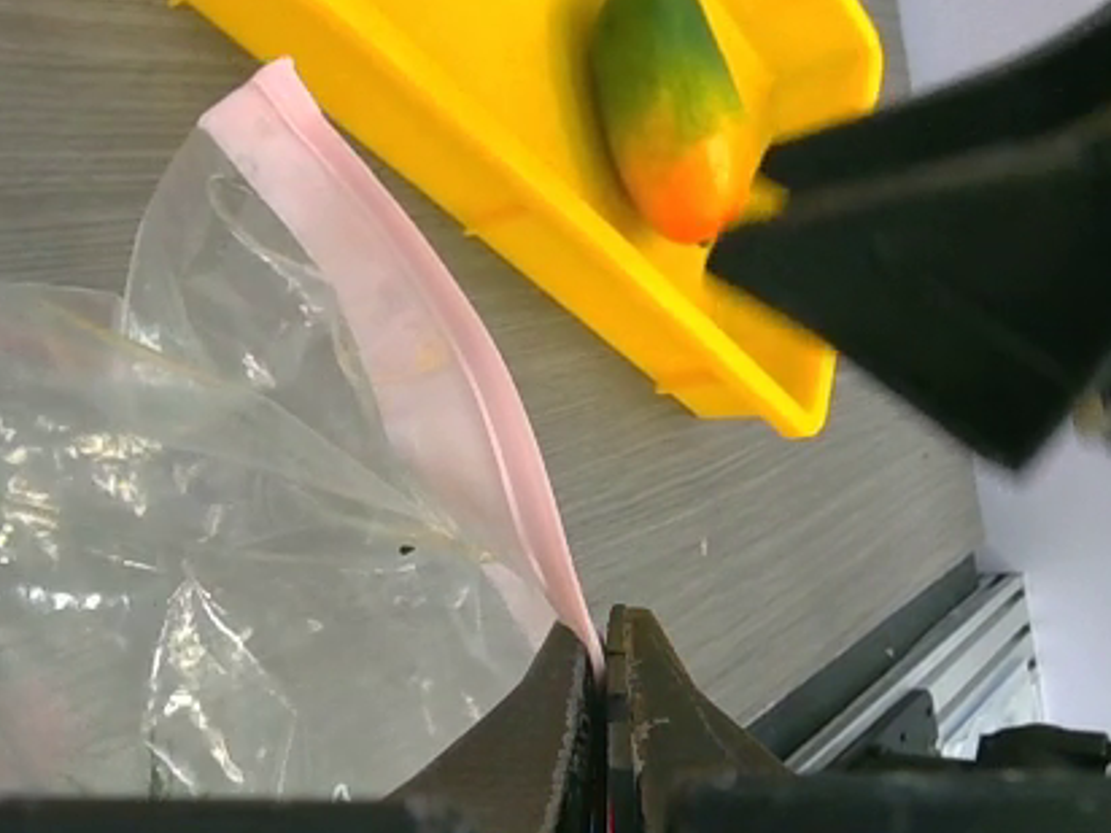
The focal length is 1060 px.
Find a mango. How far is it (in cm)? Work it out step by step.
Pixel: (670, 103)
Opposite edges: (604, 133), (734, 80)
Span in pixels = √((734 − 604)² + (133 − 80)²) = 140 px
Actual span ≈ 6.1 cm
Depth = focal length × actual span / span in pixels = 1060 × 6.1 / 140 = 46.2 cm
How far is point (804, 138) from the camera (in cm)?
27.1
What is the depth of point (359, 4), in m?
0.301
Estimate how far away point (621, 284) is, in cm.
39.6
